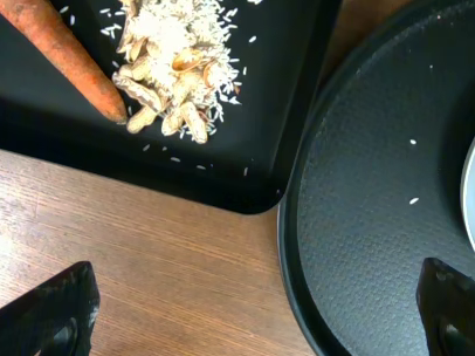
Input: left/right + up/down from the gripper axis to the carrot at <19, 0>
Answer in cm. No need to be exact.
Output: It's 15 centimetres to the left and 5 centimetres up in the gripper's frame.
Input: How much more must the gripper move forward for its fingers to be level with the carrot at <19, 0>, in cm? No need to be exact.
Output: Approx. 18 centimetres.
